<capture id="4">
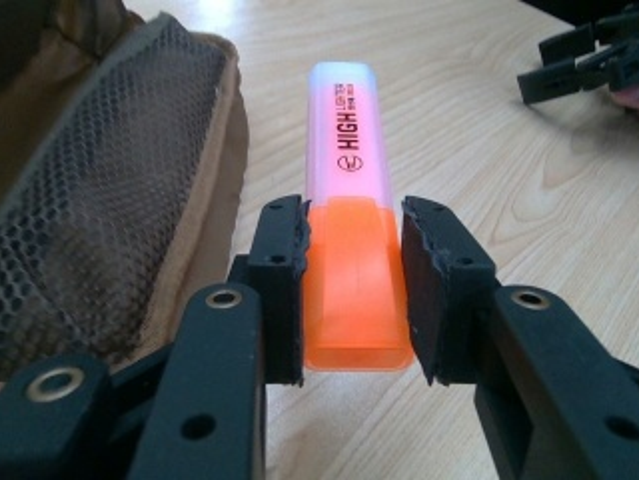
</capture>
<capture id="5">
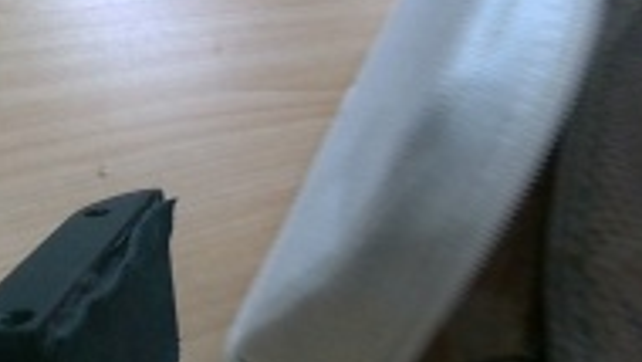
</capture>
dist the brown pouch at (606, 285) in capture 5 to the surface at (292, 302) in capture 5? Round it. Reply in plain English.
My estimate is 7 centimeters.

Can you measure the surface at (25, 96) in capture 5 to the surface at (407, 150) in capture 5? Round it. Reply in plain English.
19 centimeters

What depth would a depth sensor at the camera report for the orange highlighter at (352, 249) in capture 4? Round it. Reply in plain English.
About 11 centimeters.

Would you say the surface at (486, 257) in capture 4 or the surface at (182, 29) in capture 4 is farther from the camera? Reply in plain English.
The surface at (182, 29) in capture 4, I'd say.

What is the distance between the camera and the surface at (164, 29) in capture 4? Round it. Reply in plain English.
It's roughly 22 centimeters from the lens.

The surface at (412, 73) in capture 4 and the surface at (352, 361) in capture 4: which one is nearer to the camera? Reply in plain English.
Going with the surface at (352, 361) in capture 4.

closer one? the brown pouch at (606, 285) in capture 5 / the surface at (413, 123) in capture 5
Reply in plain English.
Looks like the surface at (413, 123) in capture 5.

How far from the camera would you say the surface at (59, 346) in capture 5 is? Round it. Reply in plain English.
Roughly 7 centimeters.

